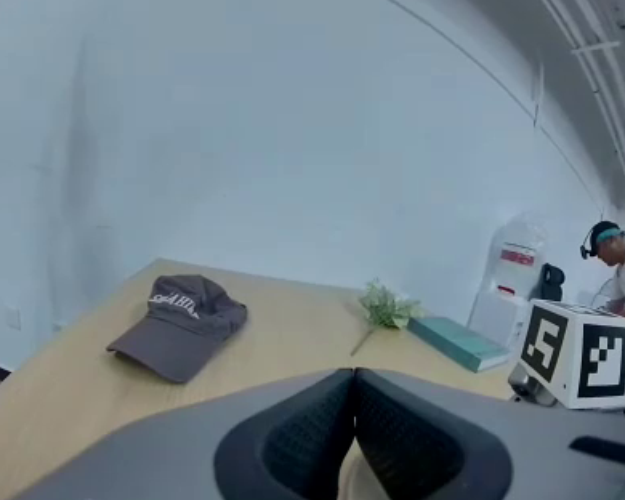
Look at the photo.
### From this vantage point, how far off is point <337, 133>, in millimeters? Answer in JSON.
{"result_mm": 986}

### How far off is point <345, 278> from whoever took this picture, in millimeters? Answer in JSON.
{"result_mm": 1104}

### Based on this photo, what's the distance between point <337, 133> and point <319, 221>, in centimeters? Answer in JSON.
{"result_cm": 39}

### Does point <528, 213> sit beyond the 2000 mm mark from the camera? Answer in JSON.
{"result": false}

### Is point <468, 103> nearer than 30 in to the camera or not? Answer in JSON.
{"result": false}

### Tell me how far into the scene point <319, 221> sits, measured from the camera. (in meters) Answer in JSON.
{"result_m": 1.03}

